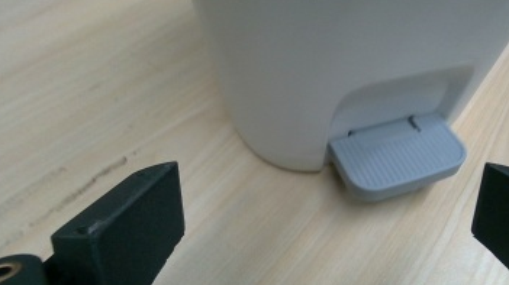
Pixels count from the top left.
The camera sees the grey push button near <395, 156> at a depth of 16.7 cm.
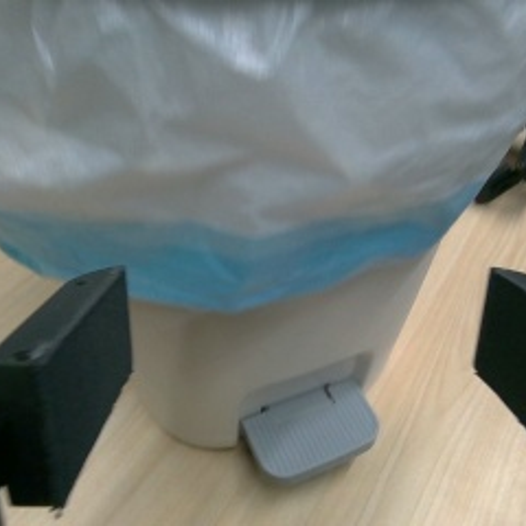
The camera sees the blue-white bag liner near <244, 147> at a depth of 10.6 cm.
